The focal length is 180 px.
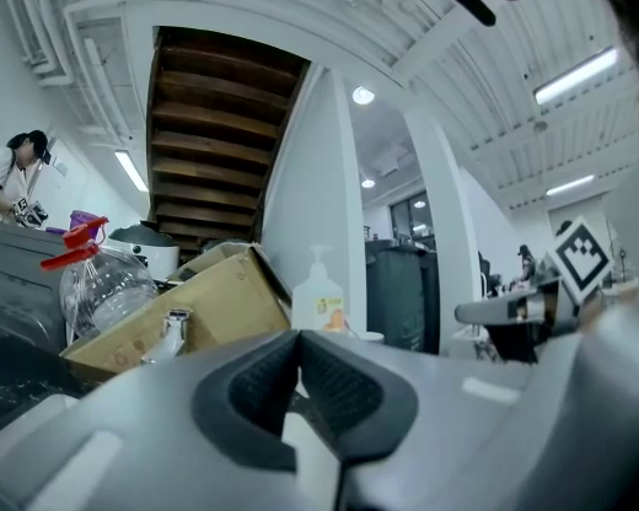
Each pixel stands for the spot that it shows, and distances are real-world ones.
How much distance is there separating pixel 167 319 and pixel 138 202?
156.47 inches

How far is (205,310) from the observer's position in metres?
0.318

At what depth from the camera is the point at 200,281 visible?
0.313m

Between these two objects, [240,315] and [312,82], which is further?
[312,82]

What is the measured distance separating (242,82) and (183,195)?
131.1cm

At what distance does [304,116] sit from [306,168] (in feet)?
2.207

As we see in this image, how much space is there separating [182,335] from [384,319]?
95.6 cm

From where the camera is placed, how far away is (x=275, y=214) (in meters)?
1.932

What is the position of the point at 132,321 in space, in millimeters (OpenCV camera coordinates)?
(-361, 142, 250)

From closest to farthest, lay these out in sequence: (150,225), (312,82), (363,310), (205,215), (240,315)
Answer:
(240,315) → (363,310) → (150,225) → (312,82) → (205,215)

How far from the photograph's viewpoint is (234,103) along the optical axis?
120.7 centimetres

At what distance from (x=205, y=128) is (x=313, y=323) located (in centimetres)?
189.7

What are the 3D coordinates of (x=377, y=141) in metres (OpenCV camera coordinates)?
(1.178, -2.151, 3.161)

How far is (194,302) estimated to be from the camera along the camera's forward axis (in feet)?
1.013

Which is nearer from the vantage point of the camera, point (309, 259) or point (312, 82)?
point (309, 259)

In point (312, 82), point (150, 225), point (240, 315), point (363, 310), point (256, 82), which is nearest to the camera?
point (240, 315)

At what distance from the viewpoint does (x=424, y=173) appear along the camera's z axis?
4.590ft

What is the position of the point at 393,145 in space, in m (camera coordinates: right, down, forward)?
(1.524, -2.126, 3.228)

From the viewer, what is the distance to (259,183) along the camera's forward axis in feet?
6.163

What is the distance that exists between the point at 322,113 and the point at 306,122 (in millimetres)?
314

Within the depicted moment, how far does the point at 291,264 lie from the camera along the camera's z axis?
4.541 ft

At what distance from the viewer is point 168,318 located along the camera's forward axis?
251mm

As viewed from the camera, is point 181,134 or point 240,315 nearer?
point 240,315
